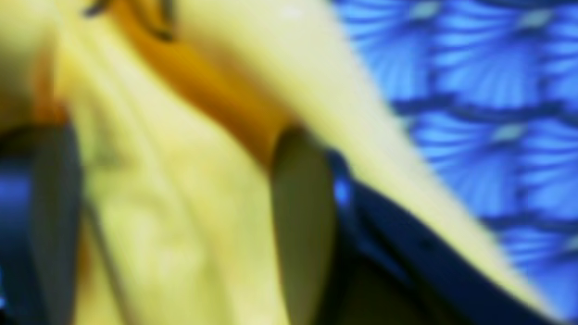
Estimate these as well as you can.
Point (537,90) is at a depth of 15 centimeters.
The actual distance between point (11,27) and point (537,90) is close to 13 centimeters.
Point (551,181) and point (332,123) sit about 7 centimeters from each other.
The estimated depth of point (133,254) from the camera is 10 centimeters.
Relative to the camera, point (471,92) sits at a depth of 14 centimeters.
